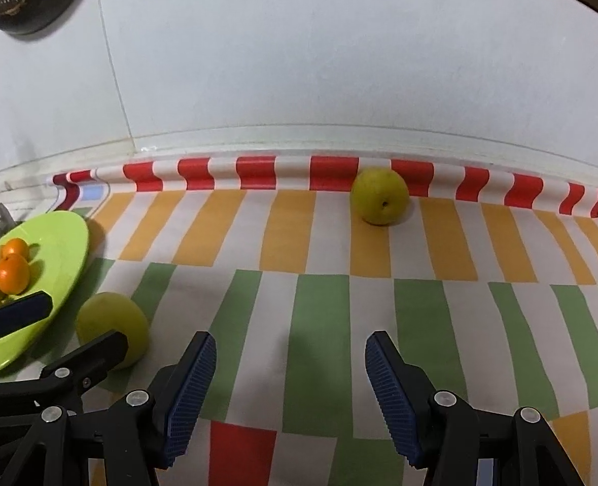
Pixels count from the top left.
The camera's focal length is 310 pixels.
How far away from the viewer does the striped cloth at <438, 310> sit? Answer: Approximately 7.8 in.
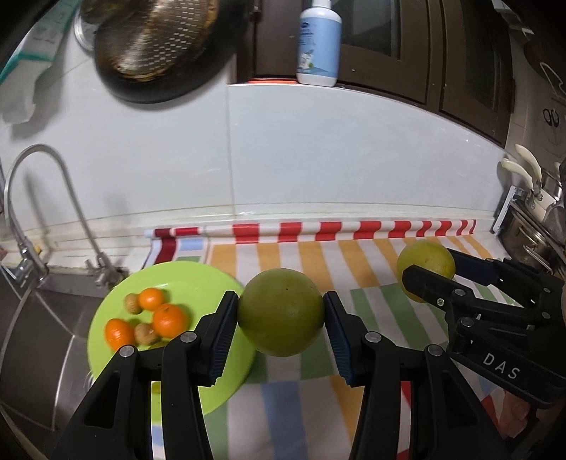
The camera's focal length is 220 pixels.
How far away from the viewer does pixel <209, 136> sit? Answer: Approximately 10.8 in.
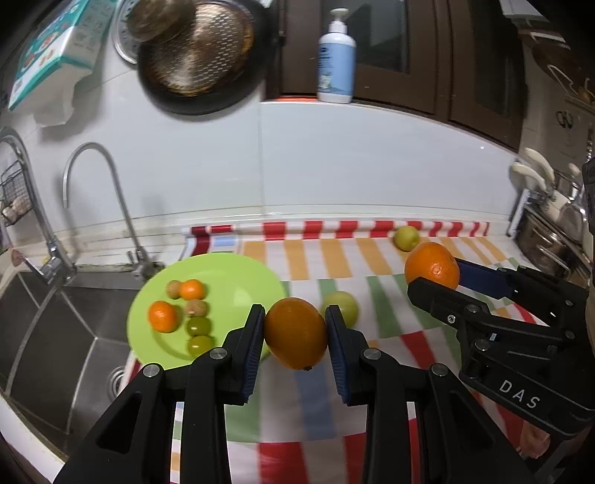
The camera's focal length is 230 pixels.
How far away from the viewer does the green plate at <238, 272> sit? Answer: Approximately 13.2 in.
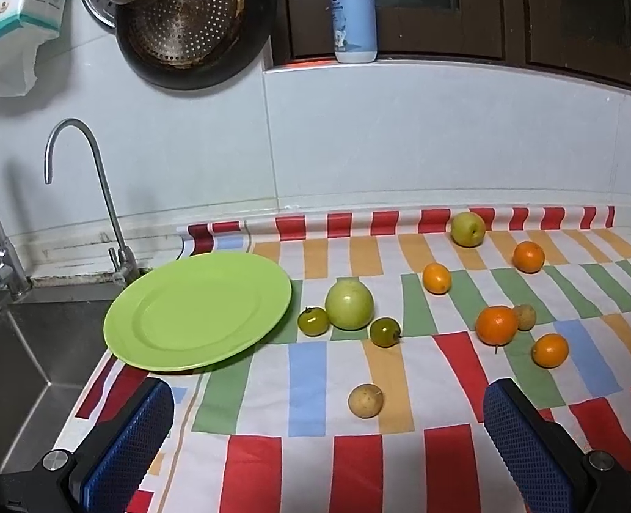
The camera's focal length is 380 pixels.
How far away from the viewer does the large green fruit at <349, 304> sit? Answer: Approximately 13.9 in.
